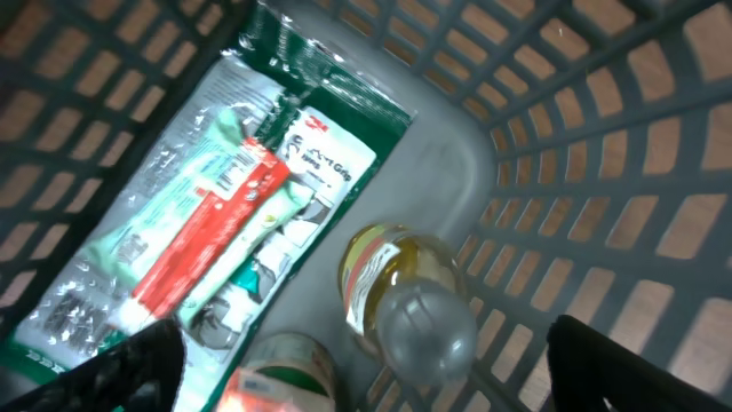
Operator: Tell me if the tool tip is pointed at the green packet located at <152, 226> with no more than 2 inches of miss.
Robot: No
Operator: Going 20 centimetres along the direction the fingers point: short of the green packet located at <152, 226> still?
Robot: No
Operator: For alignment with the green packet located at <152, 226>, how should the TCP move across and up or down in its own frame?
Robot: 5.2 inches to the left and 1.5 inches down
